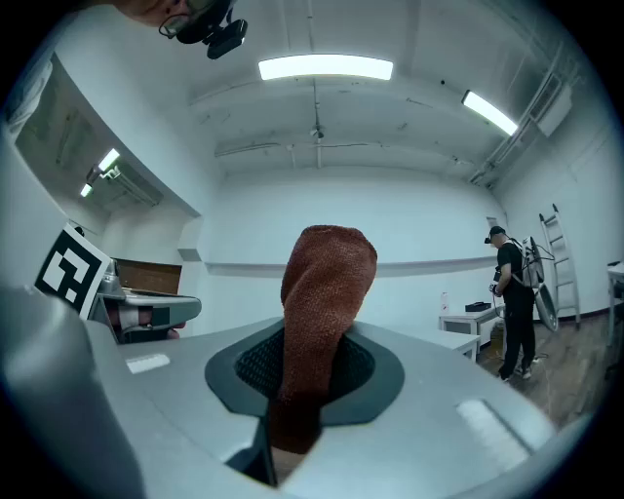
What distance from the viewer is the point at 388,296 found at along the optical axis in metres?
1.53

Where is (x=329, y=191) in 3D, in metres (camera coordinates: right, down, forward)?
(0.235, -0.744, 1.935)

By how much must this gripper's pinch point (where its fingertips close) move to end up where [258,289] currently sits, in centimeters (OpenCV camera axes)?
(-63.0, 47.7, 156.8)

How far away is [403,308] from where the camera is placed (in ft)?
4.80

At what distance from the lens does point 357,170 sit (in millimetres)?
2040

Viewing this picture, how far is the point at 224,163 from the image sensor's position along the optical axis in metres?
2.03

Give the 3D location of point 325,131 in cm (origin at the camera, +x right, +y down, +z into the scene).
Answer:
(18.7, -161.2, 175.6)

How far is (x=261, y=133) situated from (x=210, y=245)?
1.75 metres

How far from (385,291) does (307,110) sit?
243.7 cm

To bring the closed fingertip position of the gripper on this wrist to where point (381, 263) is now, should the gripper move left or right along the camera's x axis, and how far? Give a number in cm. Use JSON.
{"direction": "right", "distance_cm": 79.4}

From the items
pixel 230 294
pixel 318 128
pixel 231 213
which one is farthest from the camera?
pixel 231 213

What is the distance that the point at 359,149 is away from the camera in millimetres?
1826

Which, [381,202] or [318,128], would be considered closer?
[318,128]

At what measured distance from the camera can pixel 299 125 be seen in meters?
1.67

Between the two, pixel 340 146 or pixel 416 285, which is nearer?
pixel 416 285

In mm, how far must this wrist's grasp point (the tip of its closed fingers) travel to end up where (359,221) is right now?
1776

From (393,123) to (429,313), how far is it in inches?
98.84

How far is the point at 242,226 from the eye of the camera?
6.044 feet

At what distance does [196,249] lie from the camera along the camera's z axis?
159.1 cm

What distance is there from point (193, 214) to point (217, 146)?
1163mm

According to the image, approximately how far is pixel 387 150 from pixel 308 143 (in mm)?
1135

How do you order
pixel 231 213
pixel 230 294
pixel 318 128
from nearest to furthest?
pixel 318 128 → pixel 230 294 → pixel 231 213

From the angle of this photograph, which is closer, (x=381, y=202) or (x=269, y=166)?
(x=381, y=202)

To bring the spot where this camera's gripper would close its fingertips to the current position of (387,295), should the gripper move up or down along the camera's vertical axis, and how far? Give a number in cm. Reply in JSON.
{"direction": "down", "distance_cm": 51.9}

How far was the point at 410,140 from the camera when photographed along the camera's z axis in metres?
1.68

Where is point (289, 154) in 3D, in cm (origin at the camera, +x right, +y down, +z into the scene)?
(-33.4, -134.2, 194.6)

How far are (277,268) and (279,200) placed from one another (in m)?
0.92
